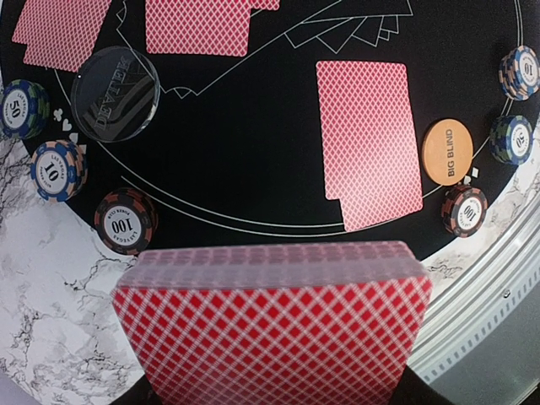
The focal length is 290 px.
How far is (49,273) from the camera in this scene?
7.11 inches

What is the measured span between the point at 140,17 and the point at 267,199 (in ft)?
0.47

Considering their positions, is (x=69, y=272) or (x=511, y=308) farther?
(x=511, y=308)

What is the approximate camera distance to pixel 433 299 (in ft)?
0.73

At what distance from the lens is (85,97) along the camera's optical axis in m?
0.14

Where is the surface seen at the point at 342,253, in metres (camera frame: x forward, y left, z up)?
(0.054, -0.013, -0.009)

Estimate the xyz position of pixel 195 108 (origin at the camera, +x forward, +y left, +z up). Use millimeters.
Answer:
(158, 48, 59)

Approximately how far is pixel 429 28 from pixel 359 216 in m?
0.15

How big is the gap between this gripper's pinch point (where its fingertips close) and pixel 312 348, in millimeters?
49

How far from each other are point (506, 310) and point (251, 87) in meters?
0.36

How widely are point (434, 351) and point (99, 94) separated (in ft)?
1.22

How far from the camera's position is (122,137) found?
150 mm

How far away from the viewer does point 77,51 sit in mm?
137

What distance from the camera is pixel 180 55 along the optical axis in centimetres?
14.8

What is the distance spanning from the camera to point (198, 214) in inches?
6.97

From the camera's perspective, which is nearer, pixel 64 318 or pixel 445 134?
pixel 445 134

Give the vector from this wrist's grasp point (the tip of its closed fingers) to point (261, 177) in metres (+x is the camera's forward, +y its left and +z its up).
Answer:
(0.081, 0.010, 0.072)

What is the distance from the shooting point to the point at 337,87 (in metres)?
0.16

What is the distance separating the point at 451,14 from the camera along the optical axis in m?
0.15

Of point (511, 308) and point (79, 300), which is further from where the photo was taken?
point (511, 308)

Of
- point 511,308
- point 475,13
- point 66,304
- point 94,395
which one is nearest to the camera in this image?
point 475,13

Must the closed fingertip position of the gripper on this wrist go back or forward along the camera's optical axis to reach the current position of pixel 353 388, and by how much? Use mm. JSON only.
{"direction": "back", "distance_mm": 35}

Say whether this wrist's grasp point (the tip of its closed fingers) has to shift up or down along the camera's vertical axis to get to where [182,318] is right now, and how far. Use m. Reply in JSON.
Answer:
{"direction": "up", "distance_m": 0.033}

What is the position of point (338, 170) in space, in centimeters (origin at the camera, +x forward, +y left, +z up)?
(17.7, -4.0, 2.4)

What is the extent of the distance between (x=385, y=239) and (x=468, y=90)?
0.434 feet

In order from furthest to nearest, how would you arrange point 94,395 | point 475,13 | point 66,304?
1. point 94,395
2. point 66,304
3. point 475,13
